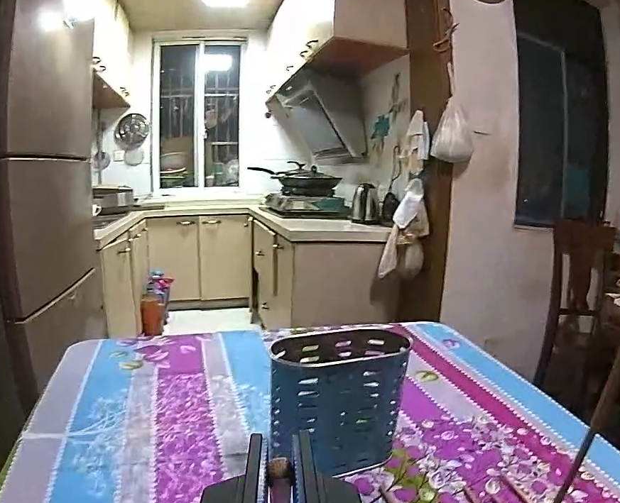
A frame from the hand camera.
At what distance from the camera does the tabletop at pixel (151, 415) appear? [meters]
Estimated at 0.518 m.
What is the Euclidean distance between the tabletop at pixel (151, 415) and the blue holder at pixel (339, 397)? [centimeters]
Straight line: 27.7 cm.
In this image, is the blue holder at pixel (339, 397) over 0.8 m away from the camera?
No.
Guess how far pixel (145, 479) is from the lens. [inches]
That's 15.4 in.
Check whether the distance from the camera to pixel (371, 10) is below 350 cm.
Yes.
